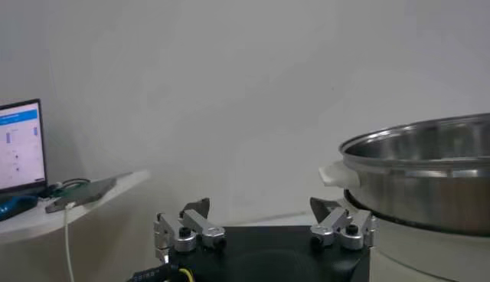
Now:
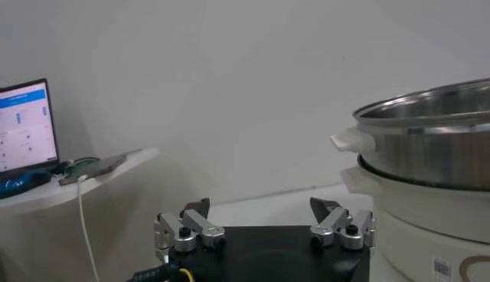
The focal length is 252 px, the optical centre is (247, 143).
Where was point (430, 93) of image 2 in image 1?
[412, 127]
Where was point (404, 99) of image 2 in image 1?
[388, 132]
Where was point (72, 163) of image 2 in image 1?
[60, 185]
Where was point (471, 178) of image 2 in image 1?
[447, 221]
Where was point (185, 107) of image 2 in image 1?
[178, 131]
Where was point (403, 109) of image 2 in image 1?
[387, 142]
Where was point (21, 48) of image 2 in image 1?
[17, 68]
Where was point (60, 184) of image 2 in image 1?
[47, 211]
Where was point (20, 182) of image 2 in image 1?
[5, 208]
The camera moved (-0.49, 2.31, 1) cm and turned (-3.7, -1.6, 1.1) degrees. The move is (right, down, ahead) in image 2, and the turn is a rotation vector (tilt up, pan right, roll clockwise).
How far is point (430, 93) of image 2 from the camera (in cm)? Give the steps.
Match in image 1: (412, 127)
Lens distortion: small
With the camera's turn undone = (412, 127) rotated by (3.7, 1.6, -1.1) degrees = (423, 107)
Parallax in y = 107 − 93 = 14 px
Pixels from centre = 107 − 143 = -36 px
Depth = (focal length × move down − pixels from centre × move ahead) ÷ parallax = (252 × 2.31 − (-36) × 1) ÷ 14 = (582.12 − (-36)) ÷ 14 = 618.12 ÷ 14 = 44.2 cm
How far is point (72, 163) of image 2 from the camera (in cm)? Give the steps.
Match in image 1: (60, 185)
Lens distortion: small
With the camera's turn undone = (60, 185) rotated by (3.7, 1.6, -1.1) degrees = (73, 171)
Parallax in y = 171 − 163 = 8 px, too small to triangulate
Depth by eye ≈ 60.0 cm
